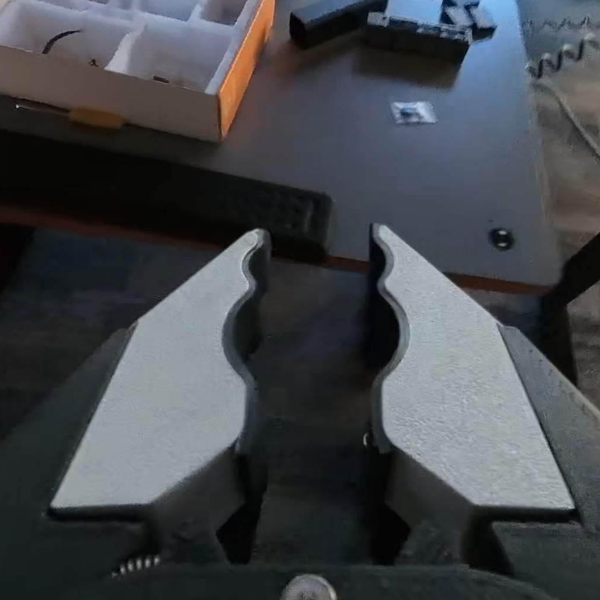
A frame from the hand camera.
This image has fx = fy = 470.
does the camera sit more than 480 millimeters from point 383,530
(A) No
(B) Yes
(B) Yes
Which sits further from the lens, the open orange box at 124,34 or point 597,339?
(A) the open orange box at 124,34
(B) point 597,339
(B) point 597,339
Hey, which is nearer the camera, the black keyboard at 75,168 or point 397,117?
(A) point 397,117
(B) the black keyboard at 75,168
(B) the black keyboard at 75,168
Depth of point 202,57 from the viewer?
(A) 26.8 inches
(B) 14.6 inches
(A) 26.8 inches
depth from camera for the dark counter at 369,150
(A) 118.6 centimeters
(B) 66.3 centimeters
(B) 66.3 centimeters
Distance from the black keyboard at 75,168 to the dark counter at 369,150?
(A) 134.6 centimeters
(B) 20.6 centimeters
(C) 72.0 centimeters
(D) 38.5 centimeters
(D) 38.5 centimeters
